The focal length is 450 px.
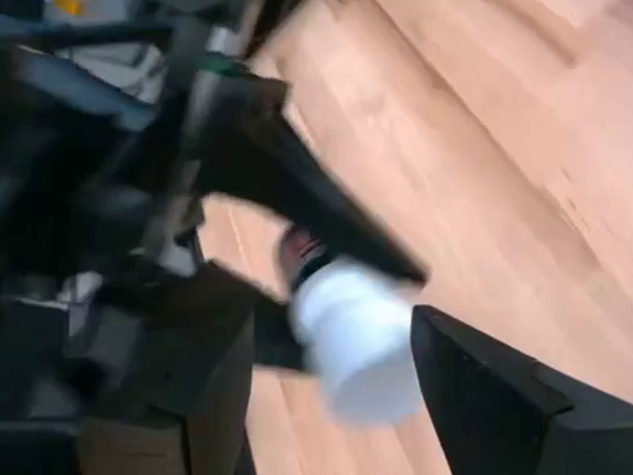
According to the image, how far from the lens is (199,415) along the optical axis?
6.4 centimetres

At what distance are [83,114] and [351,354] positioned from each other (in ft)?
0.294

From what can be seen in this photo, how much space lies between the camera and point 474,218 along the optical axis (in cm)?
36.0

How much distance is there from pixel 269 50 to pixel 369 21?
15.7 cm

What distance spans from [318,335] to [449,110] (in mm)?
336

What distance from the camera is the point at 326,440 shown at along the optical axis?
1.238ft

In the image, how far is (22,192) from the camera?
10.5 centimetres

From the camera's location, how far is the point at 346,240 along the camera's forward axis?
12.6 centimetres

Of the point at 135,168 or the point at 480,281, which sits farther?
the point at 480,281

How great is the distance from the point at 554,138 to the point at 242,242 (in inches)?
12.82

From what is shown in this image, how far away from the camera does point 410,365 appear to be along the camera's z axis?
11.3 centimetres

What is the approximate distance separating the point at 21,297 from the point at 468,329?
113 mm

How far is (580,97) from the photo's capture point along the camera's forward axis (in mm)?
339

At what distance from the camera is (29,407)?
130 millimetres

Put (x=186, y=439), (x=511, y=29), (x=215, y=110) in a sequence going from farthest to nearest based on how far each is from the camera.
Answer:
(x=511, y=29)
(x=215, y=110)
(x=186, y=439)

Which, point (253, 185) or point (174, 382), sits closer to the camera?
point (174, 382)

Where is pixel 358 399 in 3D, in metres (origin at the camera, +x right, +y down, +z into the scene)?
(0.011, 0.041, 0.114)

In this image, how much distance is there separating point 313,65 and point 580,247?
357mm

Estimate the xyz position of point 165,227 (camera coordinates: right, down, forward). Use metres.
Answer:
(-0.046, -0.003, 0.136)

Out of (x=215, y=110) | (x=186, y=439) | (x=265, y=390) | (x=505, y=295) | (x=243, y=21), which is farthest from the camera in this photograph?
(x=265, y=390)

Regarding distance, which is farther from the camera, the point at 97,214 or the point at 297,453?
the point at 297,453

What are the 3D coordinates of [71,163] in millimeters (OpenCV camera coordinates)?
(-63, -19, 113)

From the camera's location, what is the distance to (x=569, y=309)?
0.990 feet
